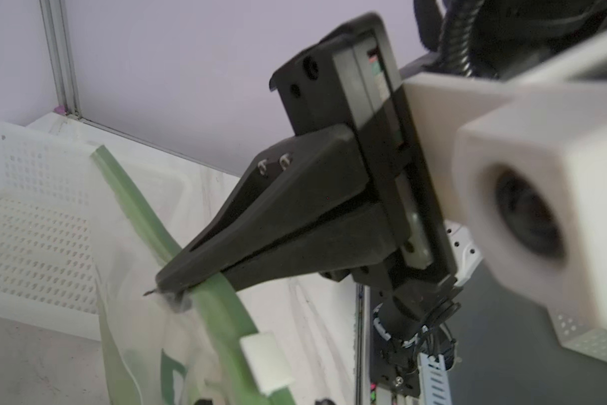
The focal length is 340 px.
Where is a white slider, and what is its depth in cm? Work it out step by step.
Position in the image: (264, 361)
Edges: (255, 334), (278, 390)
Size in pixels = √((278 - 255)² + (390 - 334)²) = 61 px
Physical size ≈ 1.5 cm
Distance from the camera = focal length · physical size / size in pixels = 340 · 1.5 / 61 = 8.4 cm
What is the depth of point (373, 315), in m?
0.547
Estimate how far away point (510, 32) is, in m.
0.132
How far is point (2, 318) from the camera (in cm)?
41.6
